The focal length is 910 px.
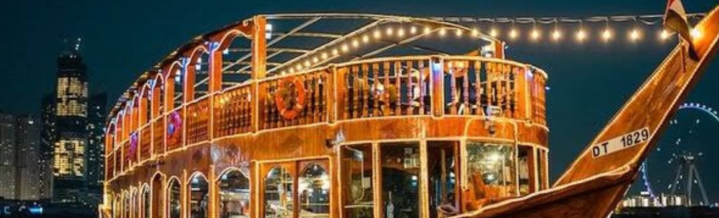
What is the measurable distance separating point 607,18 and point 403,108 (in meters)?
2.23

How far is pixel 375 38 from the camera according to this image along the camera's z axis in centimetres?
1282

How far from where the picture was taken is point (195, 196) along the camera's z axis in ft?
42.9

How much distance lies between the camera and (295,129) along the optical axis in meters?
9.54

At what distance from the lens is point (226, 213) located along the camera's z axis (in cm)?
1183

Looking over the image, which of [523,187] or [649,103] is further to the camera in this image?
[523,187]

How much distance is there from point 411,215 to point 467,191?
0.70 metres

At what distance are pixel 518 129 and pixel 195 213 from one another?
19.0 ft

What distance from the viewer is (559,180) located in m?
7.93

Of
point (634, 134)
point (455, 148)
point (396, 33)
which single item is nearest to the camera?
point (634, 134)

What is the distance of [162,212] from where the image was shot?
43.5ft

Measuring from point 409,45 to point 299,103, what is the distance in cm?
437

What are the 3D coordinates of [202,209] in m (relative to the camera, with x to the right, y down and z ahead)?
(-2.29, 1.46, 13.28)

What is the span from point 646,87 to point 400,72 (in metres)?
2.50

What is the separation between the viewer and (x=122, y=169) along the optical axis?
56.3 ft

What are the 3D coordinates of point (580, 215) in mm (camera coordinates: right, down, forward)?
(1724, 830, 7096)

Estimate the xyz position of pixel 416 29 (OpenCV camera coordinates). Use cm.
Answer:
(80, -111, 1272)

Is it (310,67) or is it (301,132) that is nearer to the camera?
(301,132)

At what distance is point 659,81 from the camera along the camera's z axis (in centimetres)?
715

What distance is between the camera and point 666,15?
676 cm

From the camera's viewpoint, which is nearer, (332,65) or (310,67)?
(332,65)

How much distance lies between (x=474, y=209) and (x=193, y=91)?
5.08m

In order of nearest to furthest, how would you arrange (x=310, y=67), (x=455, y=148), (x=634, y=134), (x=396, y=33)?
(x=634, y=134)
(x=455, y=148)
(x=396, y=33)
(x=310, y=67)
